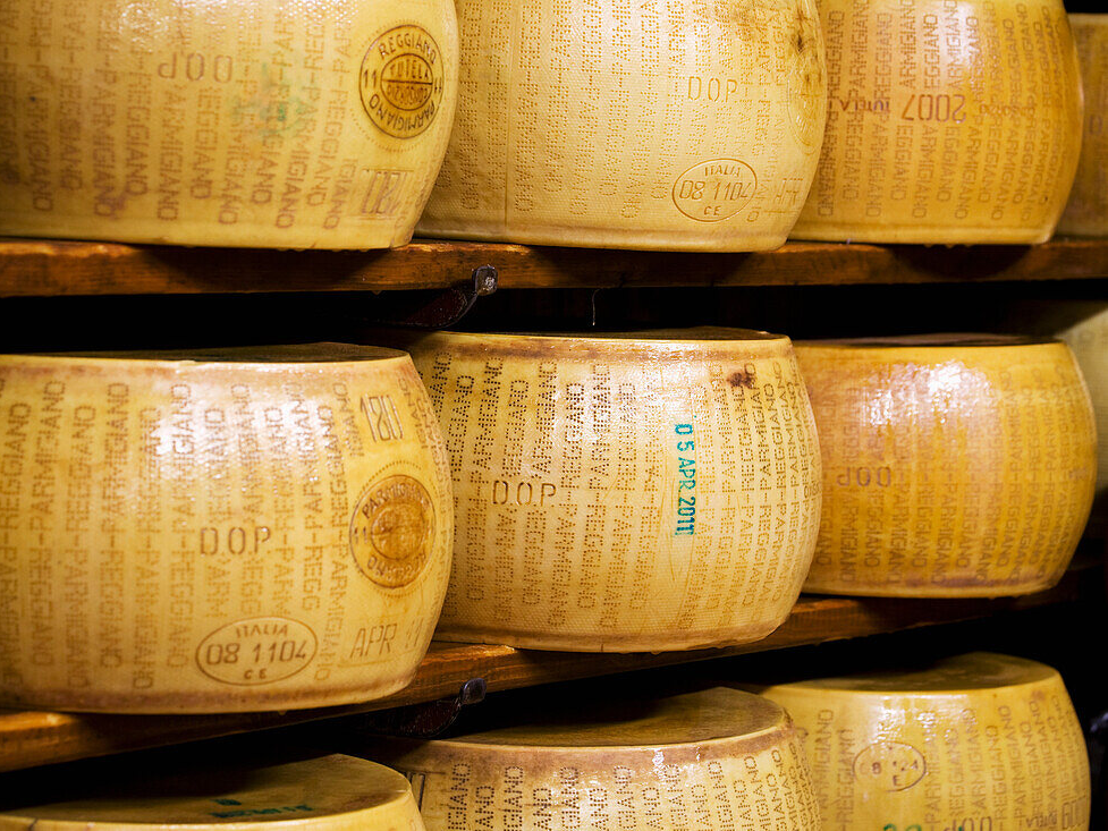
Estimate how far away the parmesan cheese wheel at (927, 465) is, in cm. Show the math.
Endpoints: (821, 465), (1096, 465)
Physical span ≈ 22.9 cm
Span in the image = 1096 - 821 = 275 px
Focal length ≈ 3280 px
Depth = focal length · physical span / span in the image = 3280 · 22.9 / 275 = 273.1 cm
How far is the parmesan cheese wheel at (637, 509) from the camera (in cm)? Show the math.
Endpoints: (452, 490), (820, 490)
Physical span ≈ 27.6 cm
Span in the image = 820 - 452 = 368 px
Depth = focal length · physical span / span in the image = 3280 · 27.6 / 368 = 246.0 cm
